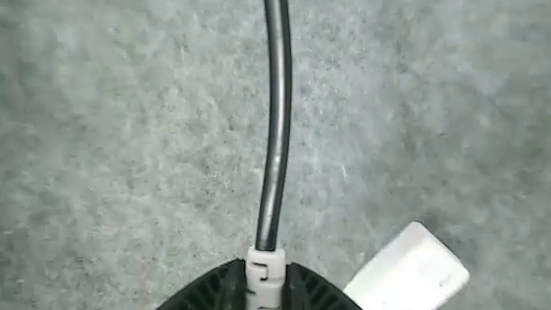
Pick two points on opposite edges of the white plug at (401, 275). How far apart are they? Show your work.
Physical size ≈ 3.3 cm
Endpoints: (379, 253), (435, 309)
Apparent size = √((435 - 379)² + (309 - 253)²) = 79 px
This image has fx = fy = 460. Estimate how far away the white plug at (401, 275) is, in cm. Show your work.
Depth = focal length · physical size / apparent size = 460 · 3.3 / 79 = 19.2 cm
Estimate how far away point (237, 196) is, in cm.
19.8
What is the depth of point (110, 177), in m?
0.194
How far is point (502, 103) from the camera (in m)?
0.189
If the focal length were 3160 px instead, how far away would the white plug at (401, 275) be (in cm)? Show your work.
Depth = focal length · physical size / apparent size = 3160 · 3.3 / 79 = 132.0 cm
